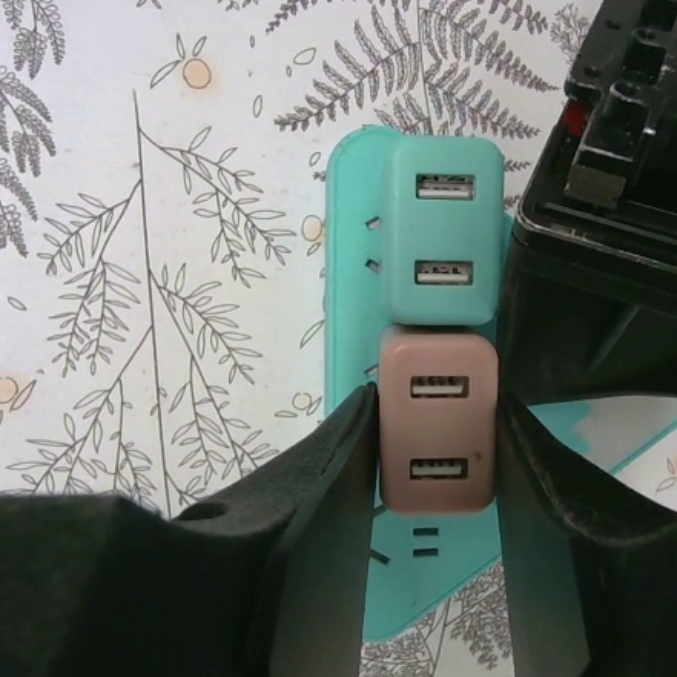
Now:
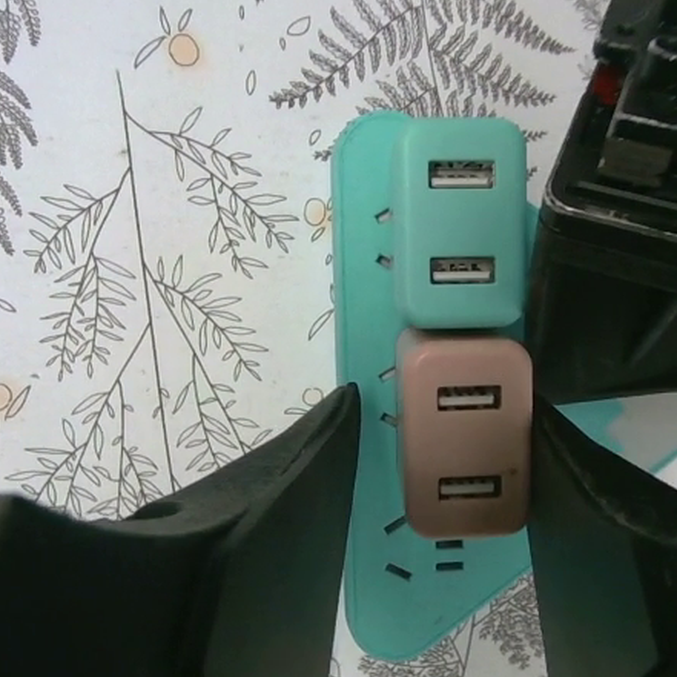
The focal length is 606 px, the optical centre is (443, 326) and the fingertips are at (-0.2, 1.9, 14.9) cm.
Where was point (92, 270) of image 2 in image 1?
[100, 274]
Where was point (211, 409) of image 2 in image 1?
[205, 409]
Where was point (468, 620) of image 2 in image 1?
[441, 614]
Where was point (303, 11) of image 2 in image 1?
[309, 42]
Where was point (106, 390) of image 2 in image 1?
[107, 388]
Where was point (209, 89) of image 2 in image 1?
[218, 111]
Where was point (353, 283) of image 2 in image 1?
[343, 285]
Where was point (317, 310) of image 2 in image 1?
[309, 320]
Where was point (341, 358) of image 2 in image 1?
[330, 359]
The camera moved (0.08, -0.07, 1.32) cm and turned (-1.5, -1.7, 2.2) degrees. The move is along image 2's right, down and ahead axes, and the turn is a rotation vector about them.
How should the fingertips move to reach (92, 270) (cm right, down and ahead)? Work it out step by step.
Match in image 1: (100, 274)
Lens distortion: small
With the camera's turn undone = (100, 274) rotated by (1.5, 1.7, -2.2) degrees = (121, 272)
Shift in x = 121 - 92 = 29 px
Pixels from centre = 121 - 443 = -322 px
Depth = (focal length * move right - pixels from centre * move ahead) / shift = (606 * 0.08 - (-322) * 1.32) / 29 = (48.48 - (-425.04)) / 29 = 473.52 / 29 = 16.3 cm
Right of the camera = (x - centre x) * depth / focal length = (92 - 443) * 16.3 / 606 = -9.4 cm
Down from the camera = (y - centre y) * depth / focal length = (270 - 326) * 16.3 / 606 = -1.5 cm
From the fingertips = (right, down, depth) - fingertips = (-9.4, -1.5, 16.3) - (-0.2, 1.9, 14.9) = (-9.2, -3.4, 1.4) cm
Would the fingertips close on that exact spot? no
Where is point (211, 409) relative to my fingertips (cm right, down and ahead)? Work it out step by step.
Match in image 1: (205, 409)
Lens distortion: small
With the camera's turn undone = (205, 409) rotated by (1.5, 1.7, -2.2) degrees = (229, 401)
Shift in x = 229 - 211 = 18 px
Pixels from centre = 229 - 443 = -214 px
Depth = (focal length * move right - pixels from centre * move ahead) / shift = (606 * 0.08 - (-214) * 1.32) / 18 = (48.48 - (-282.48)) / 18 = 330.96 / 18 = 18.4 cm
Right of the camera = (x - centre x) * depth / focal length = (211 - 443) * 18.4 / 606 = -7.0 cm
Down from the camera = (y - centre y) * depth / focal length = (409 - 326) * 18.4 / 606 = 2.5 cm
From the fingertips = (right, down, depth) - fingertips = (-7.0, 2.5, 18.4) - (-0.2, 1.9, 14.9) = (-6.8, 0.6, 3.5) cm
Would the fingertips close on that exact spot? no
